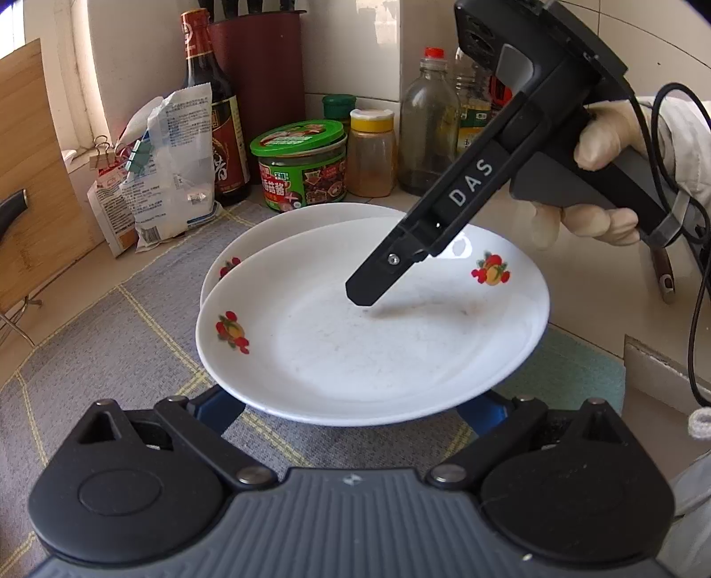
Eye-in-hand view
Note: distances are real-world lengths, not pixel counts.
From the spot at pixel <365, 113> to the spot at pixel <364, 80> it is 7.3cm.
In this image, the depth of the spot at pixel <364, 80> is roughly 34.4cm.
Measured from the camera, the spot at pixel <365, 113> is 31.9cm away.
